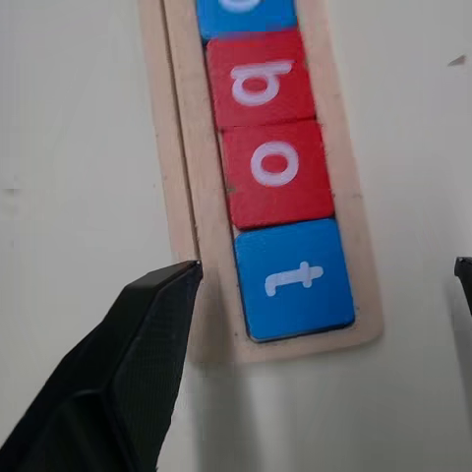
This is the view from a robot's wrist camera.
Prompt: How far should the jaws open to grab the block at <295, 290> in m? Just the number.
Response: 0.032

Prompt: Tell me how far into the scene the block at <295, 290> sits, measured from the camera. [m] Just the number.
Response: 0.117

